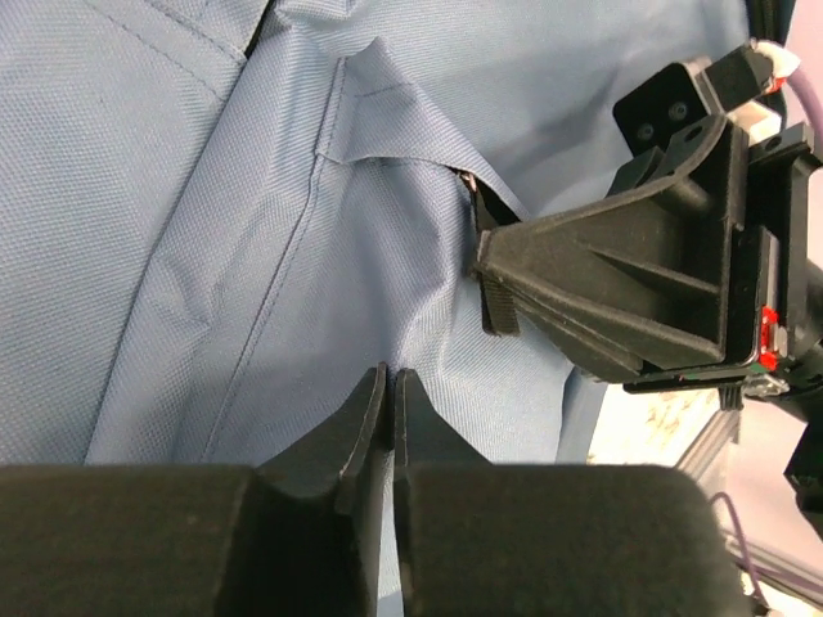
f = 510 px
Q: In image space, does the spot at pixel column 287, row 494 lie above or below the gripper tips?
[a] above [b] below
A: [b] below
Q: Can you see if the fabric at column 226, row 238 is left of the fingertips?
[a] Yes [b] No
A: [a] Yes
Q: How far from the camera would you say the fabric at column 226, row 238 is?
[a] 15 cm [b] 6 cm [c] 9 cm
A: [a] 15 cm
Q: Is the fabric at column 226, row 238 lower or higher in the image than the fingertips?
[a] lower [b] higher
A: [b] higher
